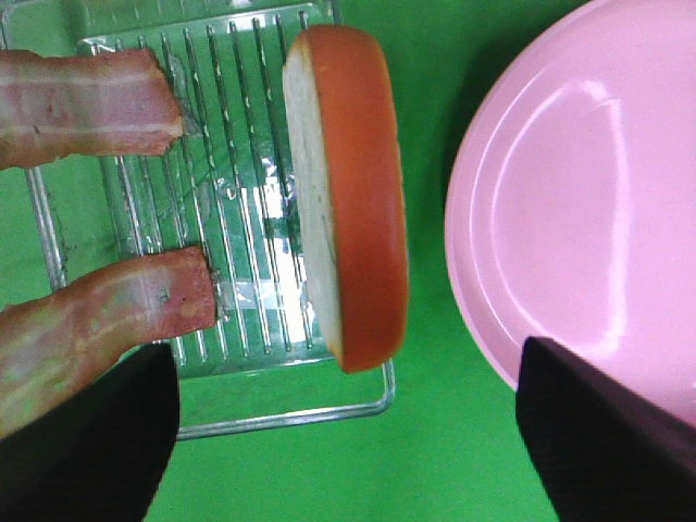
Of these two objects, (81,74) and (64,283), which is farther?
(64,283)

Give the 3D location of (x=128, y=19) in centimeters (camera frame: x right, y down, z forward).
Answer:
(-10.1, -10.1, 25.1)

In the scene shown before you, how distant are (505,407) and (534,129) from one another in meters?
0.140

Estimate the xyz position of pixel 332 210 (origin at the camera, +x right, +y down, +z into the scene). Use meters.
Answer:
(-0.003, -0.006, 0.127)

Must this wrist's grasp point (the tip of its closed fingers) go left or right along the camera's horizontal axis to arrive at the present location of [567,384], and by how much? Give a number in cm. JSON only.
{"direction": "right", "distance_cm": 4.0}

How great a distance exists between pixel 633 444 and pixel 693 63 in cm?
22.5

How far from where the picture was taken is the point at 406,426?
11.04 inches

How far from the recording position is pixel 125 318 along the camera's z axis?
261 mm

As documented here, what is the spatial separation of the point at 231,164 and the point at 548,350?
190 mm

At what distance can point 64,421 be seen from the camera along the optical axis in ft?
0.276

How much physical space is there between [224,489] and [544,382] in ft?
0.769

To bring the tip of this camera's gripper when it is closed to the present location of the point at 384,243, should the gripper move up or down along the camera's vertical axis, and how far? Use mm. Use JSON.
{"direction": "up", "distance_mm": 30}

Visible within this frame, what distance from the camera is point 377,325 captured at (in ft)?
0.449

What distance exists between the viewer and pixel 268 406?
280 mm

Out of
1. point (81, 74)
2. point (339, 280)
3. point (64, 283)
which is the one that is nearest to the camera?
point (339, 280)

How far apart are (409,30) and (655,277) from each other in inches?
6.52

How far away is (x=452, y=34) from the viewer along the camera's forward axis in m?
0.249

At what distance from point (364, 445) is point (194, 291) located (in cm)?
11.9

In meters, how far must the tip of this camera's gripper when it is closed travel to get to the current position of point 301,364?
0.161

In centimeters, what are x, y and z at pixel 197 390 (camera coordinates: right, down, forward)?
(-7.7, 8.0, 28.0)

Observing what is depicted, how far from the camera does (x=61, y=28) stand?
0.833 feet

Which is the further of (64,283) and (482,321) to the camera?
(64,283)

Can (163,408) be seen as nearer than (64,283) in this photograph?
Yes

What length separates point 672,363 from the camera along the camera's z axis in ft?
0.877

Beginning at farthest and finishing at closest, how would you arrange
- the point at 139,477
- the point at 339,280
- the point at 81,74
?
the point at 81,74 → the point at 339,280 → the point at 139,477

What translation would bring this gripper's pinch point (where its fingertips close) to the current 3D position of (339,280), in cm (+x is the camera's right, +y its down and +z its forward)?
(-0.1, -2.1, 0.9)

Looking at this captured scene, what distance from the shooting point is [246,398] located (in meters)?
0.280
